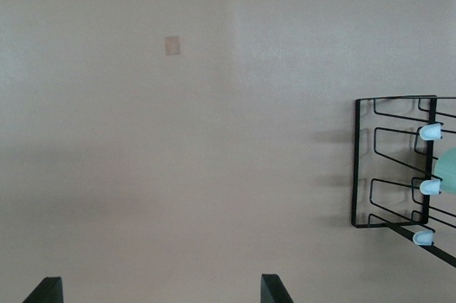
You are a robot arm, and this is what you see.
Operator: Determine if the end effector, advanced 17 centimeters along its pointing direction, would still be short of the green cup seen at <446, 168>. Yes or no?
Robot: Yes.
Operator: What's the planar correction from the current tool axis to the green cup seen at <446, 168>?
Robot: 34 centimeters right; 2 centimeters up.
